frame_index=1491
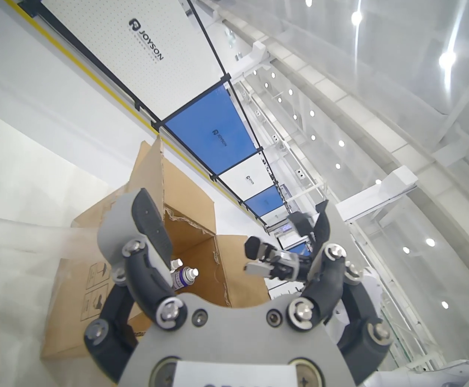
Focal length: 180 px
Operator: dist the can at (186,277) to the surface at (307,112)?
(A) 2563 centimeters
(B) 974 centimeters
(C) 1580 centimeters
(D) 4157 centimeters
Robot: B
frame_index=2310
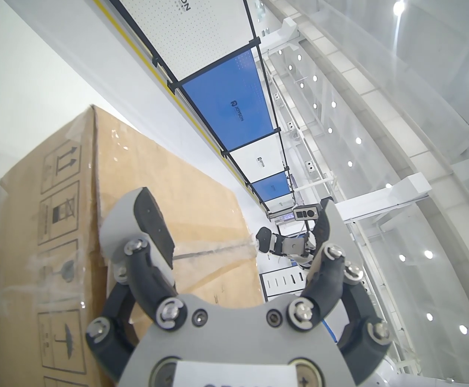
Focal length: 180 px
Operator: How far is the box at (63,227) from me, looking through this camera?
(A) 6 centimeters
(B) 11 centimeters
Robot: B
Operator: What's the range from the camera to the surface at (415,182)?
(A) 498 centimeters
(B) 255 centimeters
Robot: A
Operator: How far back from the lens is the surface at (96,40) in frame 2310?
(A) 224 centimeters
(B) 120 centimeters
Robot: B
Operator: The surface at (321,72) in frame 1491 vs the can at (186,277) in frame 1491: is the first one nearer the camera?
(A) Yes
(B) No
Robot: B
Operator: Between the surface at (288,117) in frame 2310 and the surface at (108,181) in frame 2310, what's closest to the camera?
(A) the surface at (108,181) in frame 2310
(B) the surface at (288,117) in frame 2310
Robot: A
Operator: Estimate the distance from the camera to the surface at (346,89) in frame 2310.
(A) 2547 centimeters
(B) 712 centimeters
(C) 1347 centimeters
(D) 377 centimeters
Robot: B
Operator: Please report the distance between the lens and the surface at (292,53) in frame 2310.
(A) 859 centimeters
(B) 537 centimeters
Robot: A
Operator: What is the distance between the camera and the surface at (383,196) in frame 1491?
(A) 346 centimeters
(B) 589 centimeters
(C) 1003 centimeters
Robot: B
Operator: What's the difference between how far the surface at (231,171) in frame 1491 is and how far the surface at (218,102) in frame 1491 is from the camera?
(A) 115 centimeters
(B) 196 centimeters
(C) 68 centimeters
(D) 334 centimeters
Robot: A
